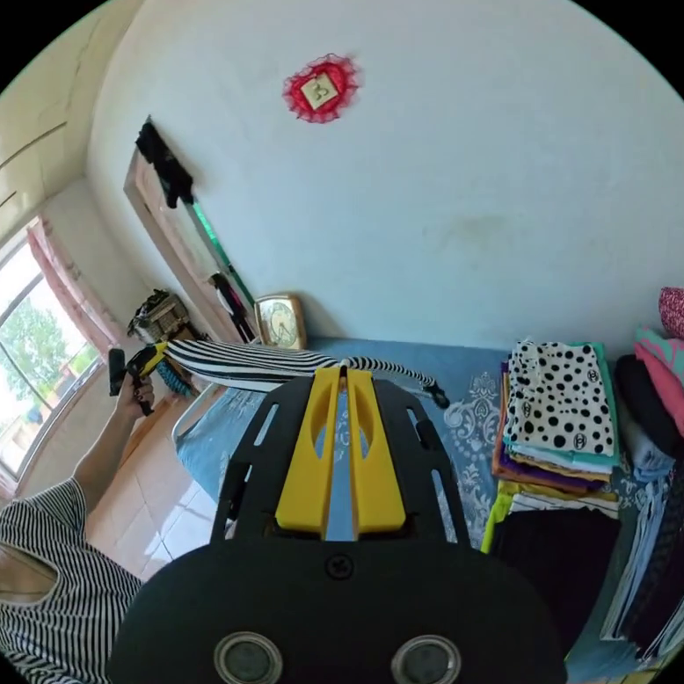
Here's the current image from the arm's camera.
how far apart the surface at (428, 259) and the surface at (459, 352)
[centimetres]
50.0
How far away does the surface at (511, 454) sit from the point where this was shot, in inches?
23.7
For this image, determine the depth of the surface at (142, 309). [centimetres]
263.7
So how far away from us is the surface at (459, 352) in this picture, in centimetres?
121.0
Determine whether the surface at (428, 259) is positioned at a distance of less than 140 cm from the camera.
yes
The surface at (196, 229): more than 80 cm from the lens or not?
yes
